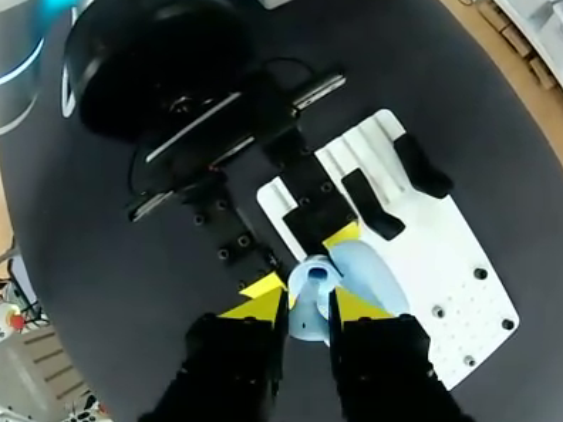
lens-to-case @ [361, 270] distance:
5 inches
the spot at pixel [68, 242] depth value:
11 inches
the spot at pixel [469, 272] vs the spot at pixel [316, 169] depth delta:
5 inches
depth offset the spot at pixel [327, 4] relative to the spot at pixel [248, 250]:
6 inches
